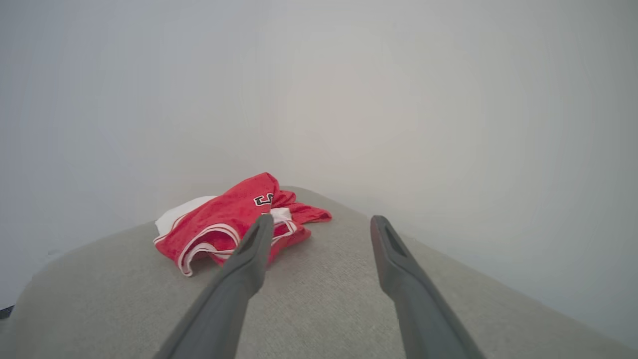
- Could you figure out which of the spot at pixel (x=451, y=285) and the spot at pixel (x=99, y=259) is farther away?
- Farther: the spot at pixel (x=99, y=259)
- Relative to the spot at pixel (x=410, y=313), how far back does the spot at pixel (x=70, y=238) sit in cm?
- Approximately 69.3 cm.
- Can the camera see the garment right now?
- Yes.
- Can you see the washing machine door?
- No.
